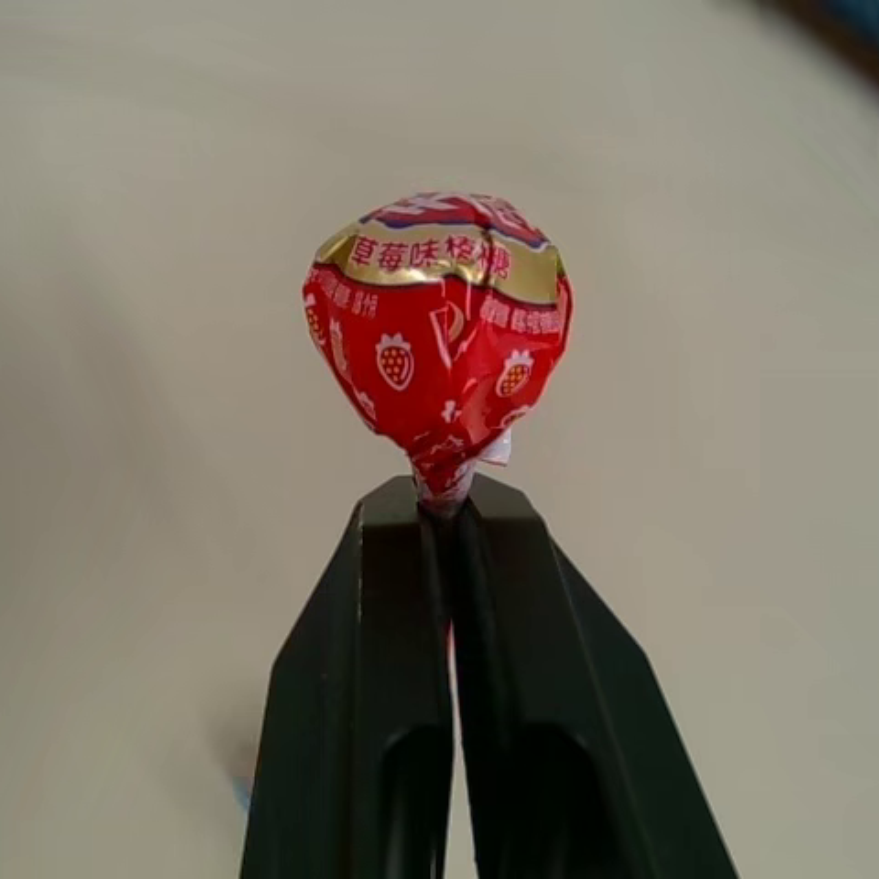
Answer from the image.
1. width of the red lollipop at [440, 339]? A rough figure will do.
Looks like 0.03 meters.
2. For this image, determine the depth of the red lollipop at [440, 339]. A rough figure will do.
It's about 0.07 meters away.
